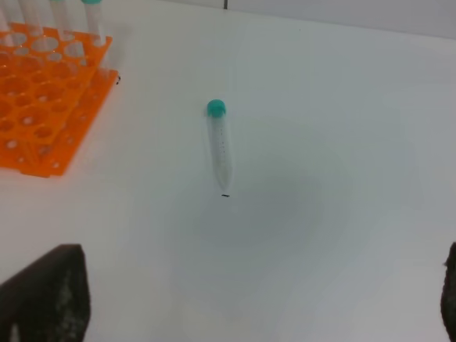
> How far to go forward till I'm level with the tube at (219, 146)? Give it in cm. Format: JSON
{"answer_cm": 38.3}
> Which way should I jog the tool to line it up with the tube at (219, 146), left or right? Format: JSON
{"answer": "left"}
